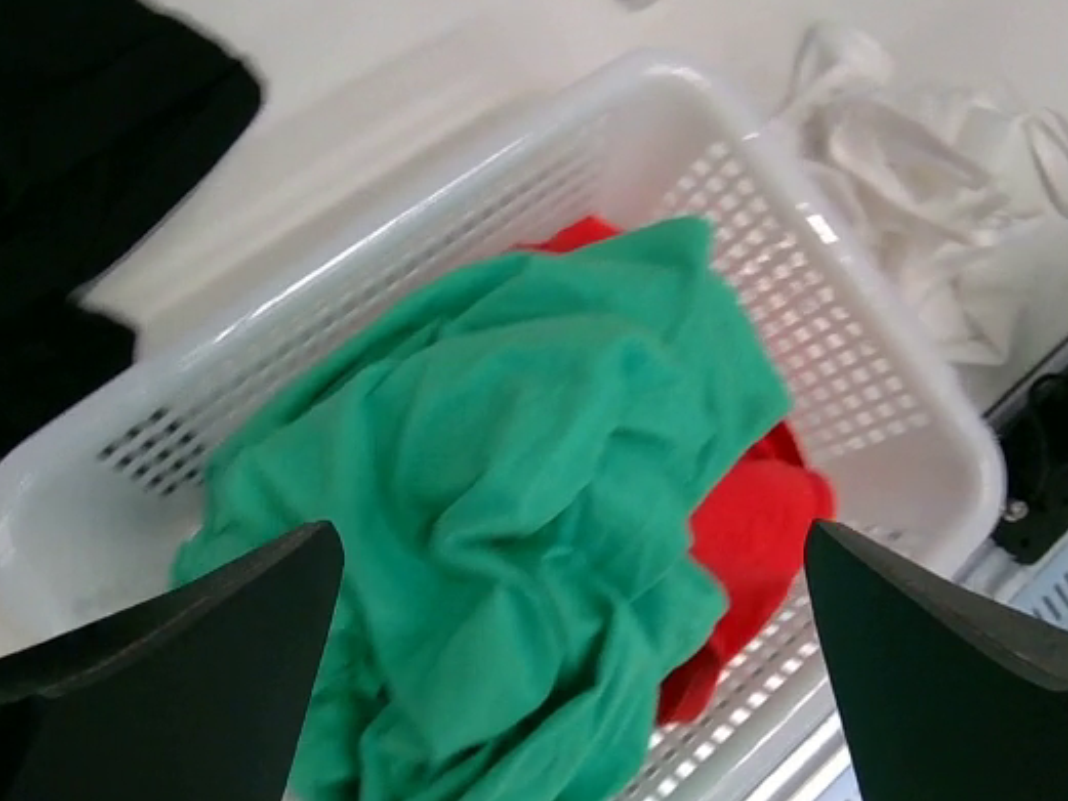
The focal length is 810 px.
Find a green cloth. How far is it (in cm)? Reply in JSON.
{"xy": [513, 447], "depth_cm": 26.8}
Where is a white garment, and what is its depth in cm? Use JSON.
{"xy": [946, 175], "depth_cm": 41.1}
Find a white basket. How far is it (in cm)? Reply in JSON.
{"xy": [85, 515], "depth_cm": 30.1}
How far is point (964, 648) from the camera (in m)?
0.089
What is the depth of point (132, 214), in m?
0.371
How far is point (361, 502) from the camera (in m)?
0.279
